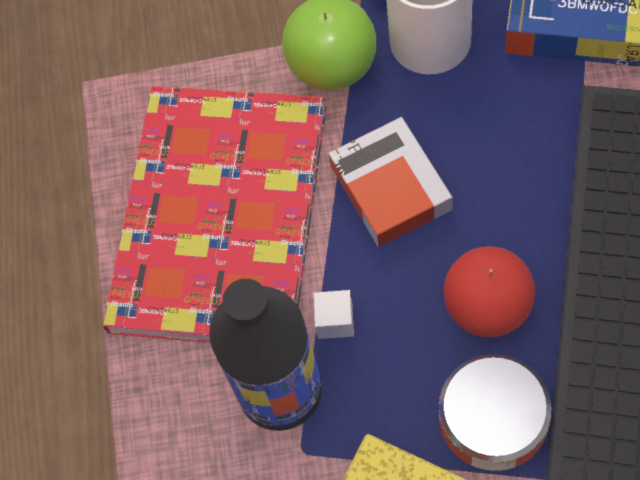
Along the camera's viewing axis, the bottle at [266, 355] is 0.88m out.
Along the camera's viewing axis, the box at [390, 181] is 1.07m out.
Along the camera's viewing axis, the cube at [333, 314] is 1.02m out.
